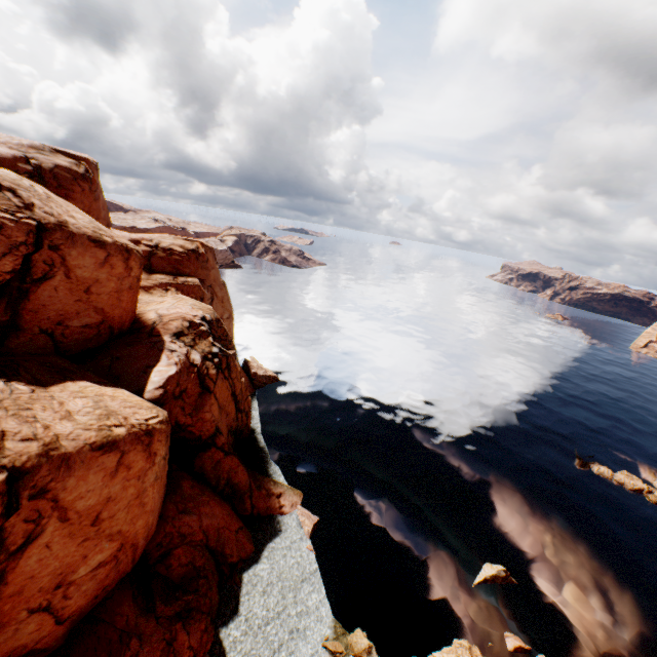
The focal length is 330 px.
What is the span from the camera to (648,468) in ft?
154

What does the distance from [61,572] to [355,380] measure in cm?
4546

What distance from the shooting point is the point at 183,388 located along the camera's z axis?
25969 mm

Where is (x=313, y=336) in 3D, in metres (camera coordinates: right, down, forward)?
(-3.35, 1.73, 73.88)

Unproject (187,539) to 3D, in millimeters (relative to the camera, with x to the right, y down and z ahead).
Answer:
(-9413, 14068, 21906)

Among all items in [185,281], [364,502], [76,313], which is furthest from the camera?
[185,281]

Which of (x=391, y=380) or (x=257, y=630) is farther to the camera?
(x=391, y=380)

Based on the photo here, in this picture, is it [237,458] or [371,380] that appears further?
[371,380]

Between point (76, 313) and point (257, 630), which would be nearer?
point (257, 630)

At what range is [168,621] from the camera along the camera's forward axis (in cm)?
1870

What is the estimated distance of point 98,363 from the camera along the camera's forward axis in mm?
25000

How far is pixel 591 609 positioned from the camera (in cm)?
2727

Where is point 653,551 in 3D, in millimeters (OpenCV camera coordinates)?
(33288, 22876, 33656)

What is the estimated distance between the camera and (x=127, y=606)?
18.4m

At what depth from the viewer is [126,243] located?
2777 cm

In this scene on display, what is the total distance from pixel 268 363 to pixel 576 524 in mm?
46250

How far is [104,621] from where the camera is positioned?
17.8 m

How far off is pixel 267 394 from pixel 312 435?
35.4ft

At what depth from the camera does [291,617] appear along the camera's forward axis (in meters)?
22.6

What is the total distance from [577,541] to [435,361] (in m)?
40.6

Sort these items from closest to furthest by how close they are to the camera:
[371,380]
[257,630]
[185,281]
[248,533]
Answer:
1. [257,630]
2. [248,533]
3. [185,281]
4. [371,380]

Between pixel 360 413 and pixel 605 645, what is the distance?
101 feet

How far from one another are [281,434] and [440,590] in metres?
22.4
